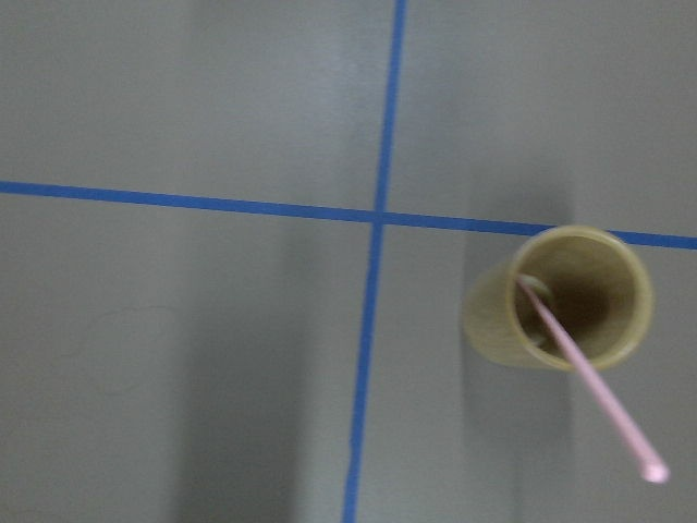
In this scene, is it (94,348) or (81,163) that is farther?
(81,163)

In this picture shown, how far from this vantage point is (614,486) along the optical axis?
0.382m

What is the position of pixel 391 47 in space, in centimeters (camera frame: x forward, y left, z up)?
(44.4, -3.7, 18.7)

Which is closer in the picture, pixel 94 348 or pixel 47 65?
pixel 94 348

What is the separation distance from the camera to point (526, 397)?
392 mm

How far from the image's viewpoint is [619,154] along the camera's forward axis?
1.393ft

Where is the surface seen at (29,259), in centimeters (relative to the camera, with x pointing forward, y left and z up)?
(41.5, 26.4, 0.0)

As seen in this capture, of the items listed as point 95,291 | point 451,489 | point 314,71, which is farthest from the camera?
point 314,71

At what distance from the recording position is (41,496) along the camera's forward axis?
38.3cm

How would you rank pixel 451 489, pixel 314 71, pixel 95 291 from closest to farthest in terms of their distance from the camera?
1. pixel 451 489
2. pixel 95 291
3. pixel 314 71

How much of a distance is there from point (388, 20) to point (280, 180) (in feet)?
0.573

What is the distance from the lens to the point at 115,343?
15.85 inches

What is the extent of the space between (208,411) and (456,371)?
0.197 meters

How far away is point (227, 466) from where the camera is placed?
386 millimetres

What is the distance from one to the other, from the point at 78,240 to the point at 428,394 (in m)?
0.312

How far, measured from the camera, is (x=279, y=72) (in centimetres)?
44.1

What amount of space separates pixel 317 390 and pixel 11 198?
30.4cm

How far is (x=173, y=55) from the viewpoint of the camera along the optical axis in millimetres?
444

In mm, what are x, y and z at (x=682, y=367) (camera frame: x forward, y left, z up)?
(394, -261, -85)

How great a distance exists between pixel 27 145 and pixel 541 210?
440mm

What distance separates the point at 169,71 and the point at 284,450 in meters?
0.335

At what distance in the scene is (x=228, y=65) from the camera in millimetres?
442

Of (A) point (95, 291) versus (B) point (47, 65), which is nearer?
(A) point (95, 291)
